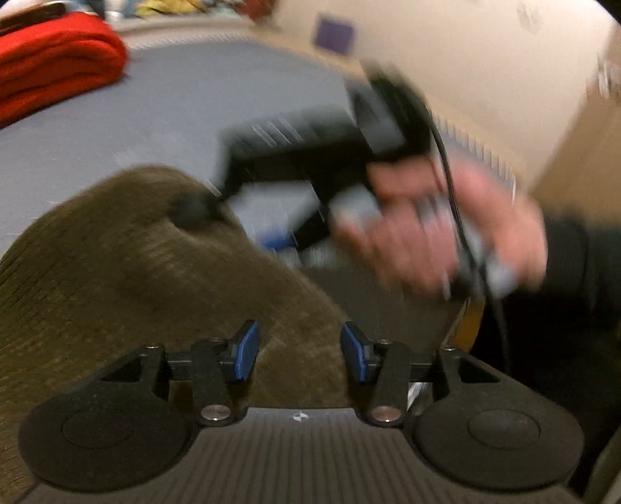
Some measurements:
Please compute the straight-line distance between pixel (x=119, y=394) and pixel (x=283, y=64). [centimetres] roughly 115.7 centimetres
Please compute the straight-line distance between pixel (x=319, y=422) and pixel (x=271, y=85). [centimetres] roughly 83.1 centimetres
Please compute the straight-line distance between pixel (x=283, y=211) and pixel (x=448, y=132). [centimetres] roughly 76.7 centimetres
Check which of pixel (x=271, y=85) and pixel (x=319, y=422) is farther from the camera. pixel (x=271, y=85)
